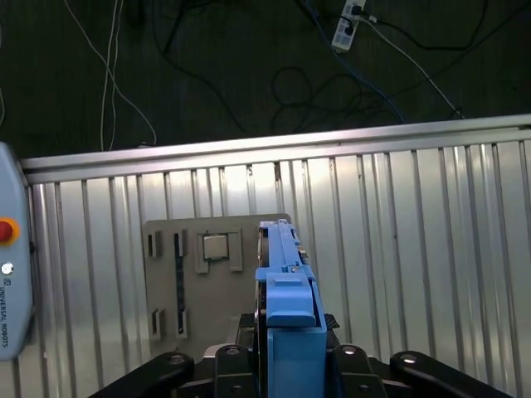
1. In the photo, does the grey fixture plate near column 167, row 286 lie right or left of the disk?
left
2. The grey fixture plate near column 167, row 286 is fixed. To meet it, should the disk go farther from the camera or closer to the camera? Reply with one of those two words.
farther
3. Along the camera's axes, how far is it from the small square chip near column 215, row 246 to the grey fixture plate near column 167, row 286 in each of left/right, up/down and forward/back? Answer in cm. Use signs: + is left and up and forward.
6.9, -5.7, 0.7
